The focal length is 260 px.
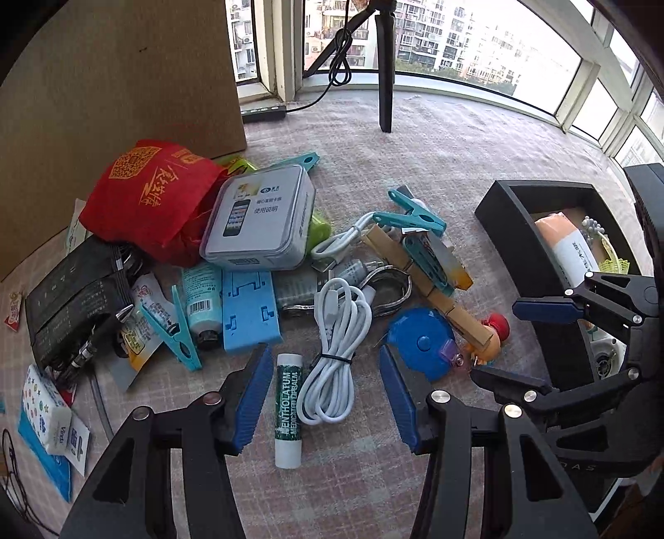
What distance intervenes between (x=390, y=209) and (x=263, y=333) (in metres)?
0.147

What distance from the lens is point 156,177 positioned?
13.8 cm

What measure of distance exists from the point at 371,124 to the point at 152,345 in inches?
12.85

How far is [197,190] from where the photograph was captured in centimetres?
15.7

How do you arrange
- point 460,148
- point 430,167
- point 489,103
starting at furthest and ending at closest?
1. point 489,103
2. point 460,148
3. point 430,167

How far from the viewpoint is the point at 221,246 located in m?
0.148

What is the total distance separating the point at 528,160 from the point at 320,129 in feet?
1.136

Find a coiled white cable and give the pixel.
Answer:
[332, 356]

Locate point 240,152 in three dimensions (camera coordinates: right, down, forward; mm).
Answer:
(-96, -140, 240)

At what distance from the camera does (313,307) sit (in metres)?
0.154

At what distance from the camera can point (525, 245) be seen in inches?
6.47

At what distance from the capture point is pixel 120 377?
5.17 inches

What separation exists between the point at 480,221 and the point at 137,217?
28.8 cm

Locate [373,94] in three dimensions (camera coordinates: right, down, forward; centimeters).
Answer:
(7.2, -29.8, 32.1)

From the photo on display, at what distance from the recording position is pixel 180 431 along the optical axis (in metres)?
0.061

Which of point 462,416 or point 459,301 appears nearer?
point 462,416

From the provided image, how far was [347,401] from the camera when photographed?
0.123 meters

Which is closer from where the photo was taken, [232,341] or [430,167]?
[232,341]
